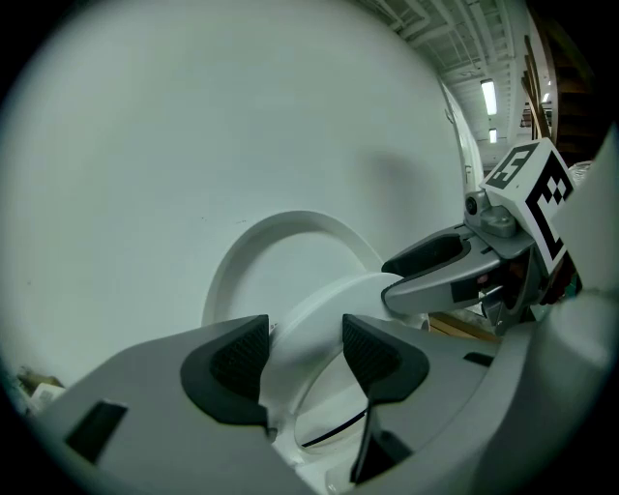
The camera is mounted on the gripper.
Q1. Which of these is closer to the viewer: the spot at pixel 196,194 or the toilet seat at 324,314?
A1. The toilet seat at 324,314.

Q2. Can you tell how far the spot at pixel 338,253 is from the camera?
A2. 29.9cm.

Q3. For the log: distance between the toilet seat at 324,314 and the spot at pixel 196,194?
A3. 27.3cm.

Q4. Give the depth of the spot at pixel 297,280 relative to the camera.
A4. 26.6cm.

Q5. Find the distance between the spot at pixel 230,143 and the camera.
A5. 22.6cm.

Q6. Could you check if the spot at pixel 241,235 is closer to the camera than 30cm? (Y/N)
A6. Y.

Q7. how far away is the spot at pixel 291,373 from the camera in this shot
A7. 8.5cm.

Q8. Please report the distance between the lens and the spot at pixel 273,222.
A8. 23.1cm.

